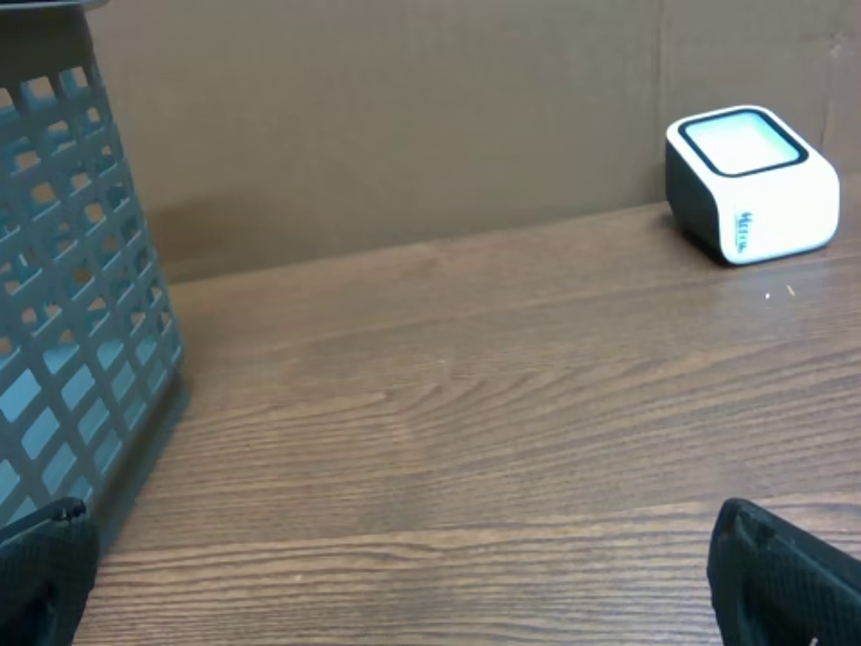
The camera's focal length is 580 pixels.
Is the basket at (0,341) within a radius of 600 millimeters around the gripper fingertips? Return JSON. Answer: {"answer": true}
